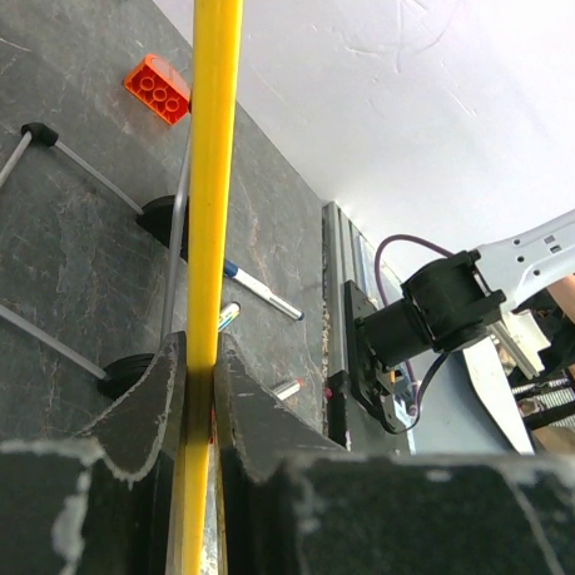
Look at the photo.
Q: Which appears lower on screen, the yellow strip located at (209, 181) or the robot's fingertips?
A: The robot's fingertips
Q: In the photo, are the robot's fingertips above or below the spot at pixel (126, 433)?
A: Above
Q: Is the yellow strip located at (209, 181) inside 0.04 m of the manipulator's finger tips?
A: Nope
